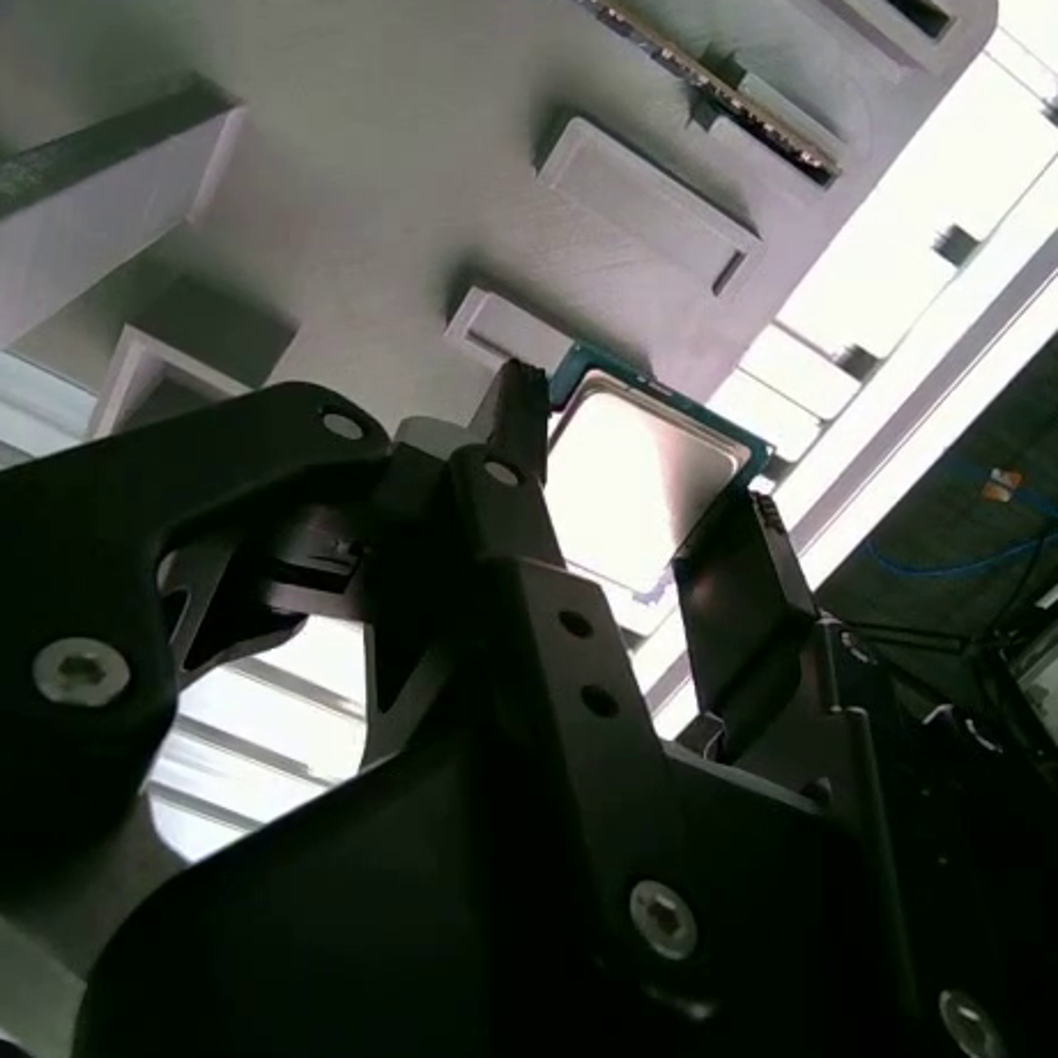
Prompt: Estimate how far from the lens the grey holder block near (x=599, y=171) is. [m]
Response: About 0.215 meters from the camera.

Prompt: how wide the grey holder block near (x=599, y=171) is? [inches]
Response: Approximately 0.6 inches.

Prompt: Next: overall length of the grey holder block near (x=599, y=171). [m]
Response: Roughly 0.057 meters.

